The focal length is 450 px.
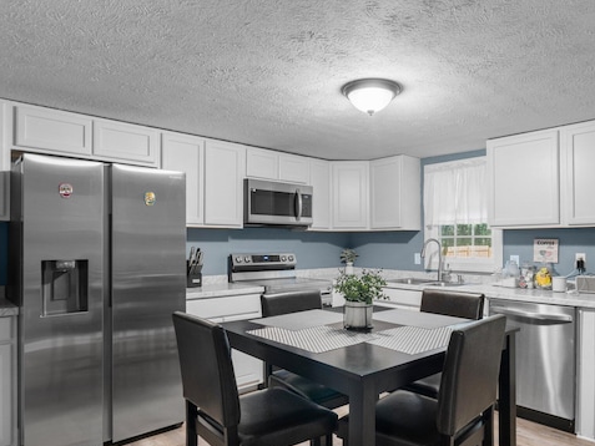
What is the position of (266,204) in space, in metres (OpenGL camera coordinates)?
(-0.28, 0.16, -4.13)

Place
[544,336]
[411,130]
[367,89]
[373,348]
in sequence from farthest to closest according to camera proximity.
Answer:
1. [411,130]
2. [544,336]
3. [367,89]
4. [373,348]

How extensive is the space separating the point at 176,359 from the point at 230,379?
1602 mm

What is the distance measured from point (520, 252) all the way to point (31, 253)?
11.6 ft

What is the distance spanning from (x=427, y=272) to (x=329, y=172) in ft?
4.79

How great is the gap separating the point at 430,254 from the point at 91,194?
3139 millimetres

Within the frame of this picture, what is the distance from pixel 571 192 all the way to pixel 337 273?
8.71 feet

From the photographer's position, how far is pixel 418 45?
1.98 meters

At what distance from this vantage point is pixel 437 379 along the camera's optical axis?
90.4 inches

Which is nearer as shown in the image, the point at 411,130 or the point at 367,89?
the point at 367,89

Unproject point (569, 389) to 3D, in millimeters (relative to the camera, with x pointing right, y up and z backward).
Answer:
(1771, -1085, -2736)

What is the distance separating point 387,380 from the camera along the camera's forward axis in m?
1.42

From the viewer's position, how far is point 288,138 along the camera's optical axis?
385 centimetres

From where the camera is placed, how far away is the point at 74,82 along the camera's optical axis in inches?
102

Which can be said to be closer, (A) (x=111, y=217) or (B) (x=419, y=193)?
(A) (x=111, y=217)

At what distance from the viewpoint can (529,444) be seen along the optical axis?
103 inches

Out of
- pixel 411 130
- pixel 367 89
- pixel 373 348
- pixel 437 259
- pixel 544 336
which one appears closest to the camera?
pixel 373 348

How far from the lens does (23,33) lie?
2014mm

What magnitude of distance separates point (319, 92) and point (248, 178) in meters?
1.54

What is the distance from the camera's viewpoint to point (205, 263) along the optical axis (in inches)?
163

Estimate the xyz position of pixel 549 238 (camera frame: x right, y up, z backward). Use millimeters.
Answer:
(2066, -127, -3482)

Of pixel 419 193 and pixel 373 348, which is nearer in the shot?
pixel 373 348

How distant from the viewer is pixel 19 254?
104 inches
